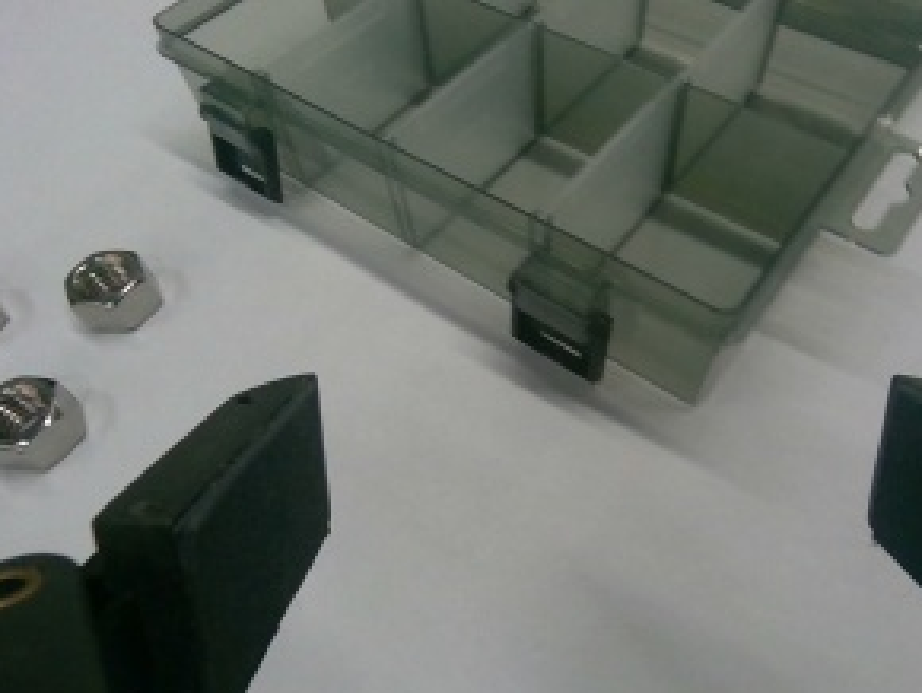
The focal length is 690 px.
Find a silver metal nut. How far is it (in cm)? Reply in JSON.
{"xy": [116, 297], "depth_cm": 18.8}
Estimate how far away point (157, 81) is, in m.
0.258
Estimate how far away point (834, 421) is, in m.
0.175
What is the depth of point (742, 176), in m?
0.198
